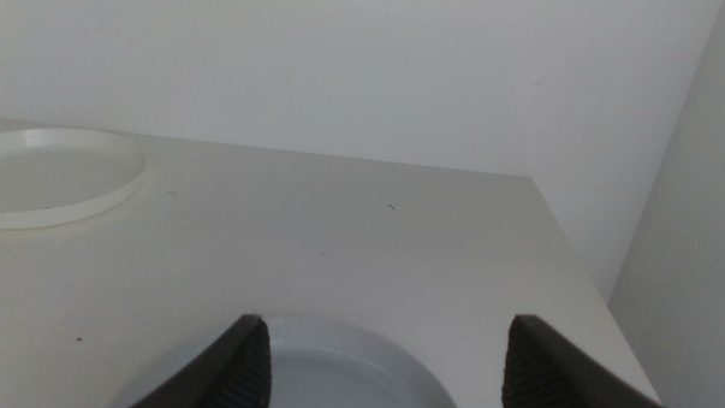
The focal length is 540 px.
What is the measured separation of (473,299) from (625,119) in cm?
33.7

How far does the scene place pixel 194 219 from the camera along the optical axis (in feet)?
1.596

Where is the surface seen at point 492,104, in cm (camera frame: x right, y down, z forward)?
(14.7, -11.3, 61.8)

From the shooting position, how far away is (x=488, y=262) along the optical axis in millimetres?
478

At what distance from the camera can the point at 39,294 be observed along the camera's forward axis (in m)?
0.375

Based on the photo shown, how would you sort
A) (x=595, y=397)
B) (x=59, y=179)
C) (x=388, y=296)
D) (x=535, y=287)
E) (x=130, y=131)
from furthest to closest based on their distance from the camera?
1. (x=130, y=131)
2. (x=59, y=179)
3. (x=535, y=287)
4. (x=388, y=296)
5. (x=595, y=397)

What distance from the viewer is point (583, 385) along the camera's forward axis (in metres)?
0.085

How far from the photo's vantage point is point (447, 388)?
13.36 inches

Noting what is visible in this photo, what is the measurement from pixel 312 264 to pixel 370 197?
5.50 inches

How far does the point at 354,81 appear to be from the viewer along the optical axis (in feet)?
1.991

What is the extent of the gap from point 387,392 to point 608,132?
1.495 feet

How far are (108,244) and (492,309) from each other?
307 millimetres

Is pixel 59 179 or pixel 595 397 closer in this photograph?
pixel 595 397

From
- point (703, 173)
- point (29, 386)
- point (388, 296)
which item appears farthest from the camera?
point (703, 173)

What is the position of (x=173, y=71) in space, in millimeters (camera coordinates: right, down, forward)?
(-209, -146, 605)

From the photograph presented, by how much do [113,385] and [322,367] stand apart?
120 mm

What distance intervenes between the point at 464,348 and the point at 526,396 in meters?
0.280

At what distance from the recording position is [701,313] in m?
0.555

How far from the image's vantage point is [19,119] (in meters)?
0.638

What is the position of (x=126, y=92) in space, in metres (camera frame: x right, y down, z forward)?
(-0.266, -0.126, 0.619)

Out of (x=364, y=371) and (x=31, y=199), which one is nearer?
(x=364, y=371)

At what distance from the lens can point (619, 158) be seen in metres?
0.648

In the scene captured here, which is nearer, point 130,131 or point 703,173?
point 703,173
